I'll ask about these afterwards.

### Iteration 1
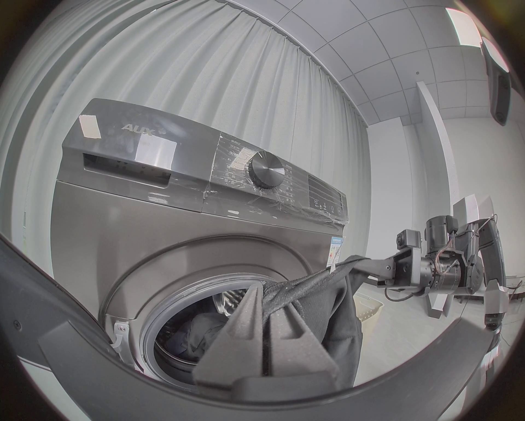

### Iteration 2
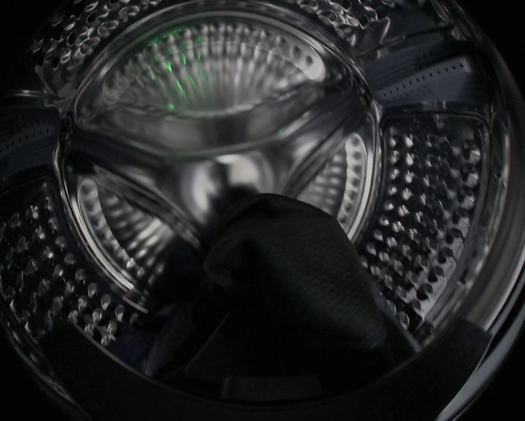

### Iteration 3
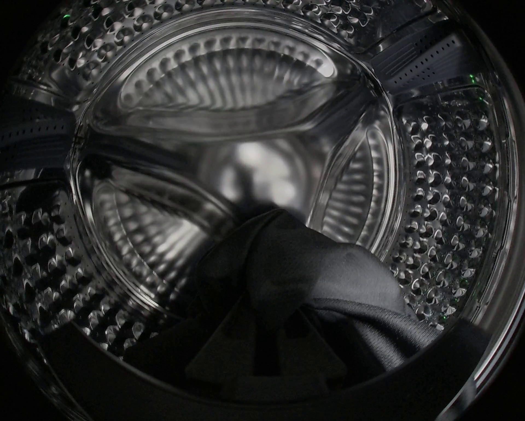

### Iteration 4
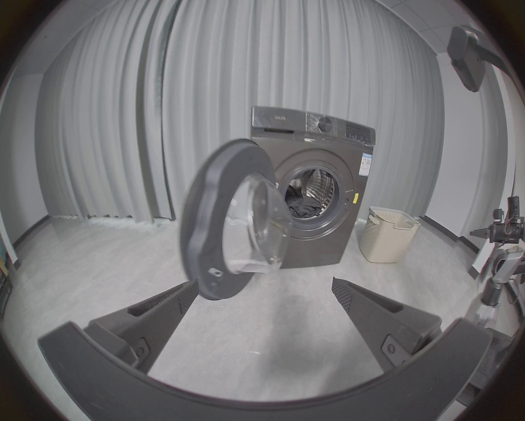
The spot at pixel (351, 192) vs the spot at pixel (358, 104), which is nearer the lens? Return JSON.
{"answer": "spot at pixel (351, 192)"}

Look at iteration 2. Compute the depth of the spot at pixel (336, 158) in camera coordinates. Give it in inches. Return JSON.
{"answer_in": 7.2}

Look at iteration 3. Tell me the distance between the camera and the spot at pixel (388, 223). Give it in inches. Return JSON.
{"answer_in": 8.3}

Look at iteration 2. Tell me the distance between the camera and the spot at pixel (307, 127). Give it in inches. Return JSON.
{"answer_in": 5.8}

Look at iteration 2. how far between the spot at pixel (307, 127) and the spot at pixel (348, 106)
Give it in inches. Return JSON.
{"answer_in": 3.5}

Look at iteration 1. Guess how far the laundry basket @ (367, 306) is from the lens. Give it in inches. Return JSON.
{"answer_in": 26.3}

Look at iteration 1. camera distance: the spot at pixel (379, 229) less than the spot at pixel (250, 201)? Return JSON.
{"answer": false}

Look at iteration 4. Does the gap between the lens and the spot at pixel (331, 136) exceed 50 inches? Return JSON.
{"answer": false}

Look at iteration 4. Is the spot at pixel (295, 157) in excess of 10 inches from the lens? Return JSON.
{"answer": true}

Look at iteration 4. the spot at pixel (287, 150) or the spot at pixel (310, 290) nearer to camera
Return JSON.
{"answer": "spot at pixel (287, 150)"}

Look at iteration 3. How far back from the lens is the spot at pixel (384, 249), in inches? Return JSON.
{"answer_in": 8.1}

